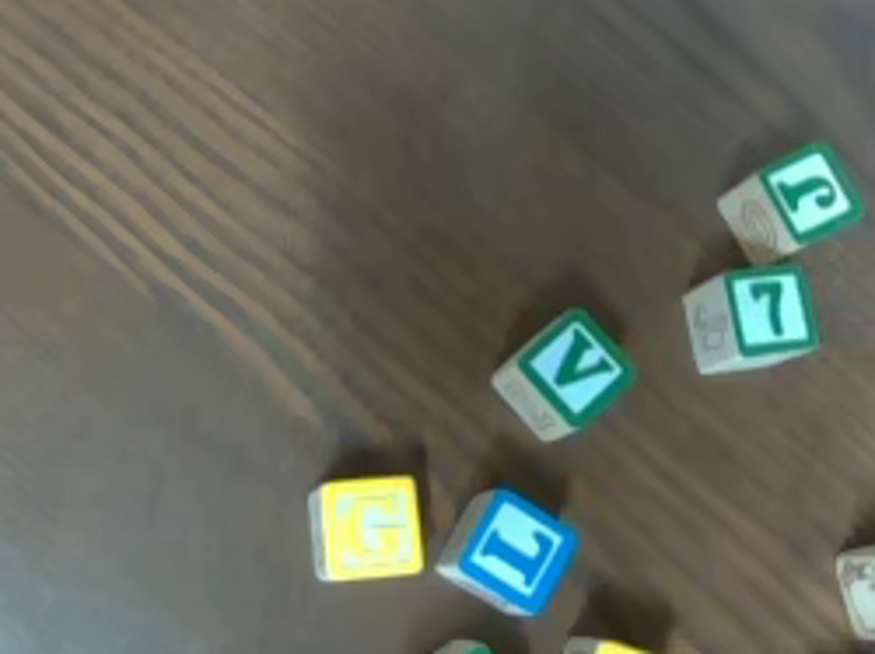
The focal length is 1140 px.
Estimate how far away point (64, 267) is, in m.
0.388
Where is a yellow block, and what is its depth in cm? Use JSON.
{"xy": [362, 508], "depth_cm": 35.2}
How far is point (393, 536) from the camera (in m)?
0.353
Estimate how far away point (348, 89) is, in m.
0.411
